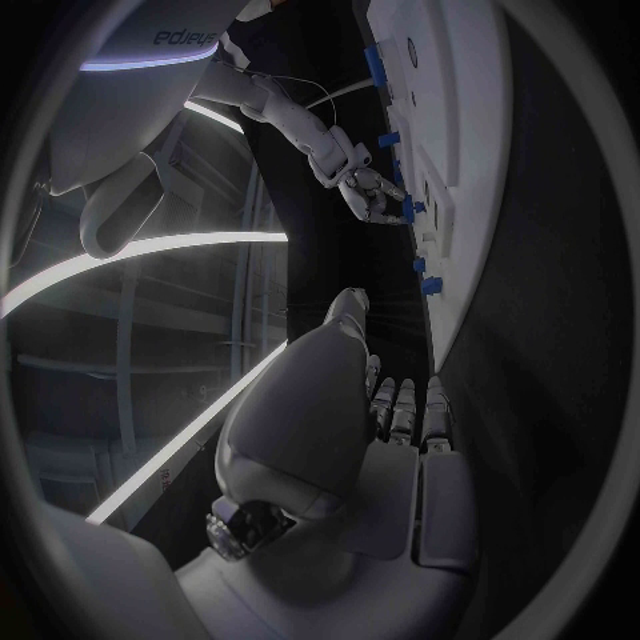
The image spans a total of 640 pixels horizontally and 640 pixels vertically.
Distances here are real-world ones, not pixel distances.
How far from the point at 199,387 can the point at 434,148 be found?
248.7cm

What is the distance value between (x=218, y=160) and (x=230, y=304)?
1974 millimetres

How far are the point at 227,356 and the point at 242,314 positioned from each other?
1.670 ft

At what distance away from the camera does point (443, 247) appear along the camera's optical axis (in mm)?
117

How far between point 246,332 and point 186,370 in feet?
2.850

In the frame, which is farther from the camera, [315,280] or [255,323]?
[255,323]

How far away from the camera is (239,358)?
7.313 feet

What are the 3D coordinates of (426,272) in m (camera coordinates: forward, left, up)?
(0.234, -0.146, 0.055)

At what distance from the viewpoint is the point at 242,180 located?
2.767 m

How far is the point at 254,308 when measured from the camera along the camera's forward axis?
2537mm

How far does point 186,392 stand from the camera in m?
1.725

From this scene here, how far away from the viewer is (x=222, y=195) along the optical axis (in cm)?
240.3

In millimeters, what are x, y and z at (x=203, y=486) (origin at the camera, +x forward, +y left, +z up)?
(734, 674, -742)

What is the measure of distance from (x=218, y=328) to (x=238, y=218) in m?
1.594

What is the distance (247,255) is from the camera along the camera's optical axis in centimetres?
258.9

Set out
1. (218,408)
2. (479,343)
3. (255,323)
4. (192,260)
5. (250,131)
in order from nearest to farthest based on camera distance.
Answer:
1. (479,343)
2. (250,131)
3. (218,408)
4. (192,260)
5. (255,323)

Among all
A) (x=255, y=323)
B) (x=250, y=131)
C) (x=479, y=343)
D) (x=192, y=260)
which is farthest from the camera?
(x=255, y=323)

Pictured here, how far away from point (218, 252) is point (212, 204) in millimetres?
688

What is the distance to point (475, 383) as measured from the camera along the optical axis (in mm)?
91

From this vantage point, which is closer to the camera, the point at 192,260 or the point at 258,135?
the point at 258,135

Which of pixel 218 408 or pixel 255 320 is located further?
pixel 255 320

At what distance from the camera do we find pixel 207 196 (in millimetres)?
2157

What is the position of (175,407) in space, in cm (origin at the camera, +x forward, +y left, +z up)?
(160.5, 170.1, -79.4)
